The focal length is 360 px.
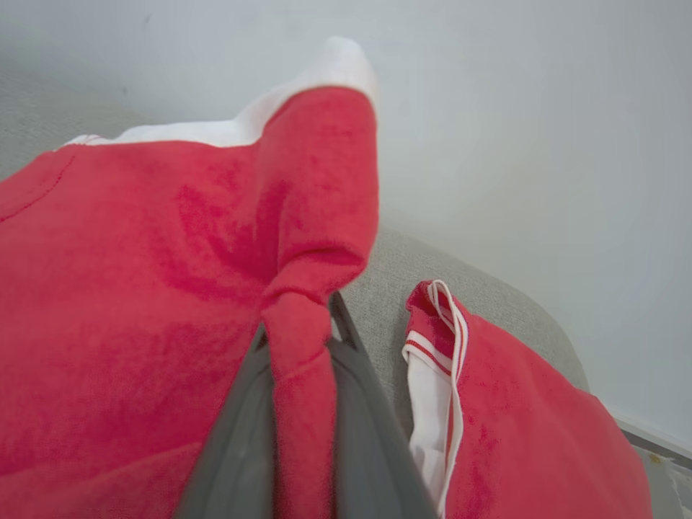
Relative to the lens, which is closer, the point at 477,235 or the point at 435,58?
the point at 435,58

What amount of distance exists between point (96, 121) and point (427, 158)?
0.318 meters

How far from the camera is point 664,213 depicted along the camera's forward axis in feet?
1.365

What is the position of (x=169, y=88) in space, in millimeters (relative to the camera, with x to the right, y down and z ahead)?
(-195, -190, 375)

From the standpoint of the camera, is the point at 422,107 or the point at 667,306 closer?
the point at 422,107

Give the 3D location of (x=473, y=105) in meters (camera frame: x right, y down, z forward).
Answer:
(0.126, -0.152, 0.359)

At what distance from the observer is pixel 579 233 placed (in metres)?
0.453

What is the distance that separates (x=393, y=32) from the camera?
12.59 inches

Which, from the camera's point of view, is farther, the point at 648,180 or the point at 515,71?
the point at 648,180

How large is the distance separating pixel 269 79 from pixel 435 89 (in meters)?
0.168

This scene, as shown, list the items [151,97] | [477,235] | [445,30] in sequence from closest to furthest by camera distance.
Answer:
[445,30] < [151,97] < [477,235]

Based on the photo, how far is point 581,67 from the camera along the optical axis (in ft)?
1.065

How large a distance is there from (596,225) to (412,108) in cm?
26.8

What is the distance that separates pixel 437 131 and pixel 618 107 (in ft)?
0.537

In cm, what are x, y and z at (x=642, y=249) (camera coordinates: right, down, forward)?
(36.3, -1.2, 45.6)

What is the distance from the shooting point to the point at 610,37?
30.6 cm

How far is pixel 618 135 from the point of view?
363 mm

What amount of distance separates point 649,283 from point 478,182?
0.936ft

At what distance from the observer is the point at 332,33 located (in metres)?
0.325

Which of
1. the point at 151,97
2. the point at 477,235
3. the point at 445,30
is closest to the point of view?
the point at 445,30

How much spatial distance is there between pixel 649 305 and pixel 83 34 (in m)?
0.780

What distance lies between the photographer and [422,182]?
1.400ft

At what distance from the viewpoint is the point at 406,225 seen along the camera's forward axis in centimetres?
47.3
